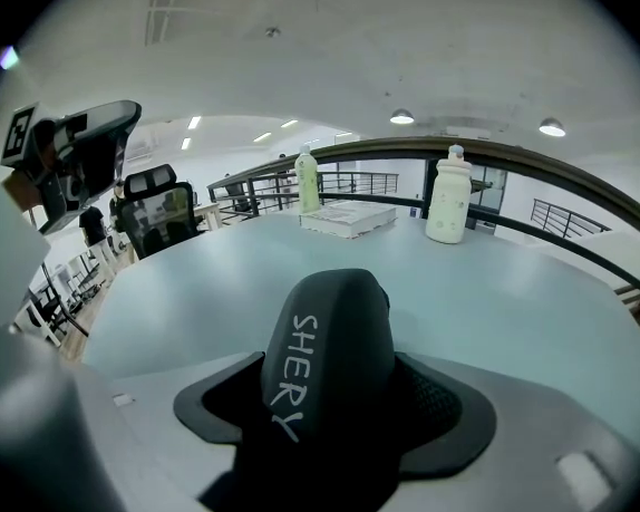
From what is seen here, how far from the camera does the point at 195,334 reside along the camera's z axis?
153mm

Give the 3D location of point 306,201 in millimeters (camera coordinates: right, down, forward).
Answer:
(-42, -164, 500)

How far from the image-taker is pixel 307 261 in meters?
0.283

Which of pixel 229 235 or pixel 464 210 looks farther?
pixel 229 235

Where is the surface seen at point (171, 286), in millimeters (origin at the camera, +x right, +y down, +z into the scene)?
(-271, 49, 250)

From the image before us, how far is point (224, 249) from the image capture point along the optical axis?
386mm

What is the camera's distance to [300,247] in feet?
1.125

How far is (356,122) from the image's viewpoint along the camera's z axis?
396.3cm

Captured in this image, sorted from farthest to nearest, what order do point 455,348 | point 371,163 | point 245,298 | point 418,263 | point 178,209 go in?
point 371,163 > point 178,209 > point 418,263 > point 245,298 > point 455,348

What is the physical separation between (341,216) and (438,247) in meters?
0.222

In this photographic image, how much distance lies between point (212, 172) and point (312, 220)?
308.56 inches

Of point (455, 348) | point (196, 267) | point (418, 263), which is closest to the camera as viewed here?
point (455, 348)

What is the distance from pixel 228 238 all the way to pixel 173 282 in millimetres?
232

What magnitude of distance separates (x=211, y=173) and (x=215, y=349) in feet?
26.455

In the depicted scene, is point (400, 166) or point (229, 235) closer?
point (229, 235)

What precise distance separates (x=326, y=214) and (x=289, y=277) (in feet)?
0.779

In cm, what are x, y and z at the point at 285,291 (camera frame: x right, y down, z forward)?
(-4.4, 4.5, 21.1)

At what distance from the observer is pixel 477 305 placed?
0.145m

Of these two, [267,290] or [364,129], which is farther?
[364,129]

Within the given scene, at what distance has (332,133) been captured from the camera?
5.475 metres

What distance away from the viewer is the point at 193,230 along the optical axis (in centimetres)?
98.2

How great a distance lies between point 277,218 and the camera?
0.623 meters

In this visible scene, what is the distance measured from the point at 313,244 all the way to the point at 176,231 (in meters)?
1.113
